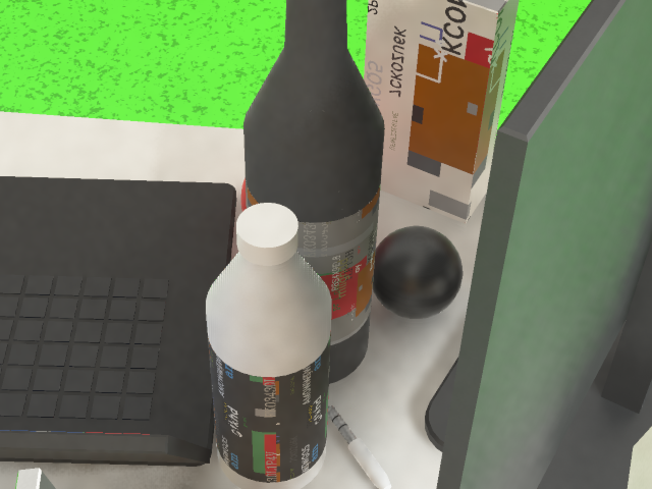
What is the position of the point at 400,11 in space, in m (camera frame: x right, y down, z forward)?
(0.047, -0.147, 0.761)

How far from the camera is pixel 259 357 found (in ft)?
2.00

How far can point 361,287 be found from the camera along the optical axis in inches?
28.04

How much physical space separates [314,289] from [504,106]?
1.42 m

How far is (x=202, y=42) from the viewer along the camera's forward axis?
206.9 centimetres

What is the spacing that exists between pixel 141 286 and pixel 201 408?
106mm

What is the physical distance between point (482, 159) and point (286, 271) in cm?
27.6

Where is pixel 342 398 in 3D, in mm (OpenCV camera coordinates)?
(11, 97, 756)

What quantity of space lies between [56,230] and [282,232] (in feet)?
0.98

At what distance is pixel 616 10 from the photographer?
1.048 feet

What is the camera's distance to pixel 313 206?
25.27 inches

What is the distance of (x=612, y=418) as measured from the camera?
0.74 metres

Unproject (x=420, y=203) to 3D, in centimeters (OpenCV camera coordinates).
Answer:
(6.8, -3.0, 86.9)

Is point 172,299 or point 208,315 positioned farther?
point 172,299

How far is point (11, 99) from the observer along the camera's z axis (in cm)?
195.9

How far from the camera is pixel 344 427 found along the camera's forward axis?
732mm

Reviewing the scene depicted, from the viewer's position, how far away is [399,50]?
782mm

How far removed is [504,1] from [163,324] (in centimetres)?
29.5

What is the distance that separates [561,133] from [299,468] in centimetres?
41.6
